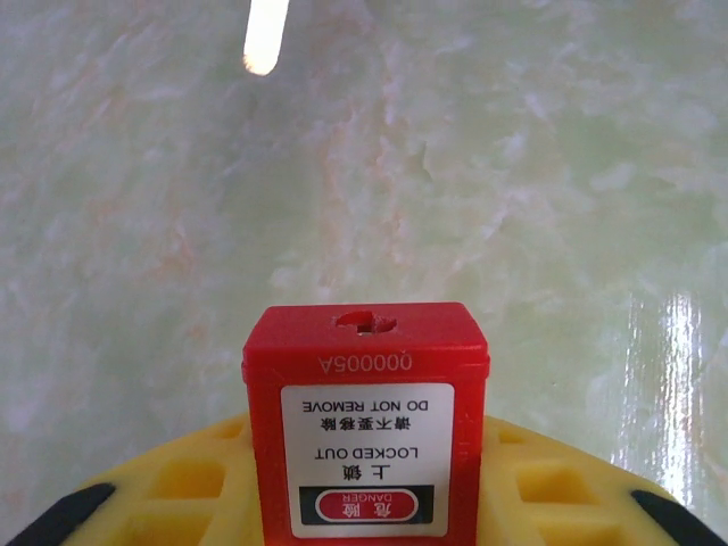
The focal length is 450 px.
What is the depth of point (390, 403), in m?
0.069
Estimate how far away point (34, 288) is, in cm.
27.8
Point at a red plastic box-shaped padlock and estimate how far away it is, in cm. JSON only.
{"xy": [367, 393], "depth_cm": 6.8}
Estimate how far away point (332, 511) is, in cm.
7.4
